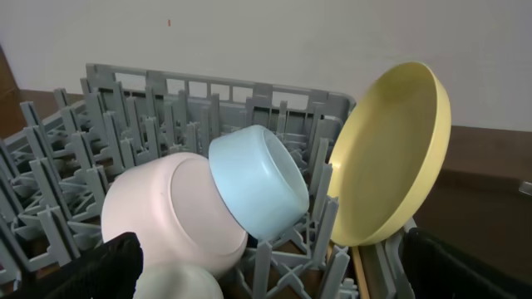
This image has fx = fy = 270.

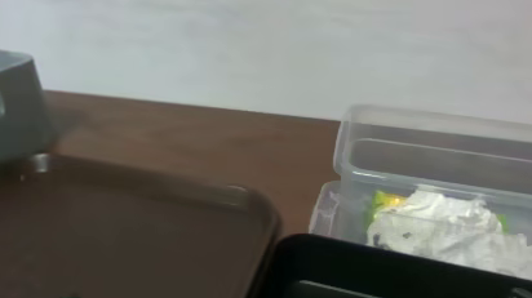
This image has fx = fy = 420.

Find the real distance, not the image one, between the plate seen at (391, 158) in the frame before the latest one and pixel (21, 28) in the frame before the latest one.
72.1 cm
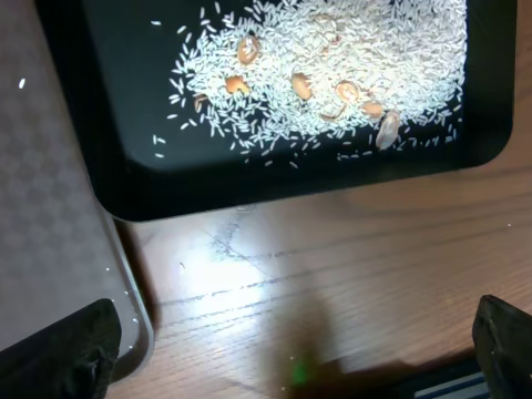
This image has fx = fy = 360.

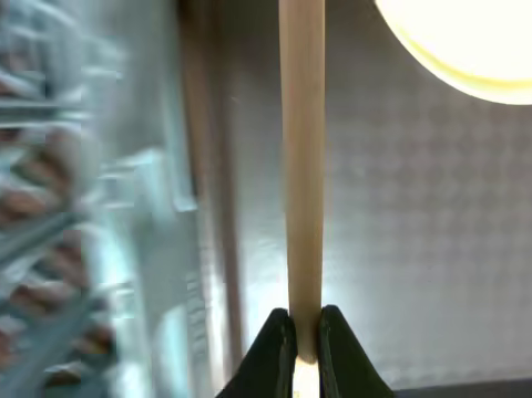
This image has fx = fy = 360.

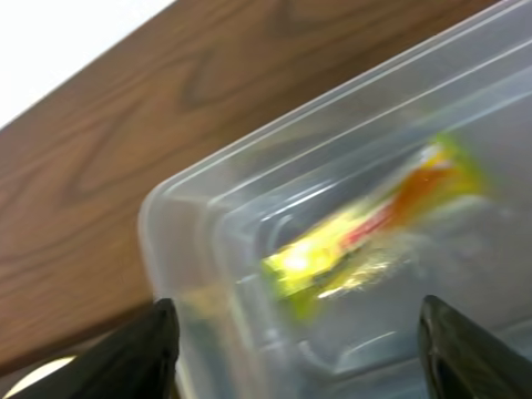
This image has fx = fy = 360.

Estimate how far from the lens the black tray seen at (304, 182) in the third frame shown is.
26.3 cm
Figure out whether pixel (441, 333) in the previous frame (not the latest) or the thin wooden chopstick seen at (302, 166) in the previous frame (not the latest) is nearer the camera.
The thin wooden chopstick seen at (302, 166) in the previous frame (not the latest)
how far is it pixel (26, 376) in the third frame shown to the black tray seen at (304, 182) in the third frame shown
21.4 cm
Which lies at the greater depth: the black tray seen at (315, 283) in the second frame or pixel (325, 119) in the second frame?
Pixel (325, 119) in the second frame
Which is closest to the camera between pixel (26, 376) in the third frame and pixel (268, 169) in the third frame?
Pixel (26, 376) in the third frame
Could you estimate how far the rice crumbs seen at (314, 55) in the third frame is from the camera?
24.4 cm
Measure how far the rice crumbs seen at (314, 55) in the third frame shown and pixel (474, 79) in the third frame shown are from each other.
11.6 cm
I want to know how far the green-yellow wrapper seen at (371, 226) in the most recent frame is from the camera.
19.7 cm
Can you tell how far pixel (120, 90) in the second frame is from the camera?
66.3 cm
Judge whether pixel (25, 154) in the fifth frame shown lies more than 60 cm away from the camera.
No
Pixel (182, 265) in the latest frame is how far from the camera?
25.7 cm
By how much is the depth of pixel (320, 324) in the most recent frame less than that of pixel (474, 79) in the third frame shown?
4.2 cm
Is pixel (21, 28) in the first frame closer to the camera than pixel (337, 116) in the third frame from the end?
No
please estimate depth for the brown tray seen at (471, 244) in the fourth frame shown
21.9 cm
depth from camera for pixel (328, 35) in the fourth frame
18.9 cm
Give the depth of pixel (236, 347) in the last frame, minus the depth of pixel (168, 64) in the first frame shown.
-33.0 cm
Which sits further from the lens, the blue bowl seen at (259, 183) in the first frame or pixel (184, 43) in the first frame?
Pixel (184, 43) in the first frame
